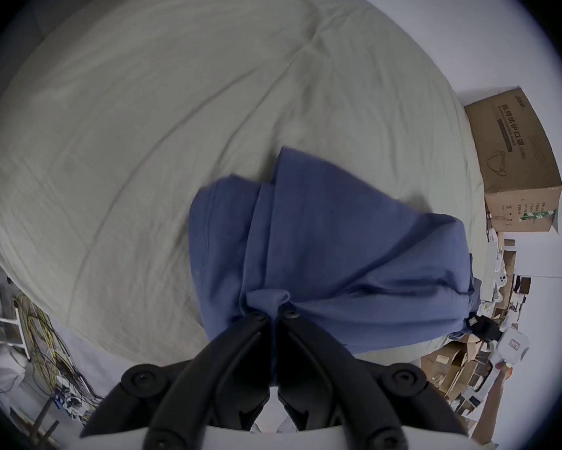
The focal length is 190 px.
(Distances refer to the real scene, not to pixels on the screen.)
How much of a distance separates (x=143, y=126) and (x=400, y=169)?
26.1 cm

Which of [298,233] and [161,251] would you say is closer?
[161,251]

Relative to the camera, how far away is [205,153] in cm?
12.0

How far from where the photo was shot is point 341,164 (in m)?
0.16

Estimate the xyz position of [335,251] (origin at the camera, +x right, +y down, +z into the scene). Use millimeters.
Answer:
(45, 22, 148)

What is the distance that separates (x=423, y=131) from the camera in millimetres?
229

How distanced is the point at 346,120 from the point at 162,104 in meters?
0.17

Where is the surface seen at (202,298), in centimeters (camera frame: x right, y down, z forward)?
(-5.5, 5.2, 11.8)

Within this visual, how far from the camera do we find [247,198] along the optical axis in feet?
0.42

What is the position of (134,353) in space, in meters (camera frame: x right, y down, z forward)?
(-0.124, 0.110, 0.100)

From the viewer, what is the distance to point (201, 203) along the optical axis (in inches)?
4.70

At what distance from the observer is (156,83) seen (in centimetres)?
10.3

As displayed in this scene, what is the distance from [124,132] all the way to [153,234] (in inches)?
3.31

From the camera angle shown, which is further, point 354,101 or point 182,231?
point 354,101

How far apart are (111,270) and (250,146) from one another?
0.461 ft

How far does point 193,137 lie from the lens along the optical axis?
0.12 metres

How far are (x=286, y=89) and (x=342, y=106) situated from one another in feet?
0.20

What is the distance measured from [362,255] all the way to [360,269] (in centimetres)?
1.2

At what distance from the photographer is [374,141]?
175 millimetres

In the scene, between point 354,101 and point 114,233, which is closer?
point 114,233

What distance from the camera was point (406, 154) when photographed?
0.648 ft
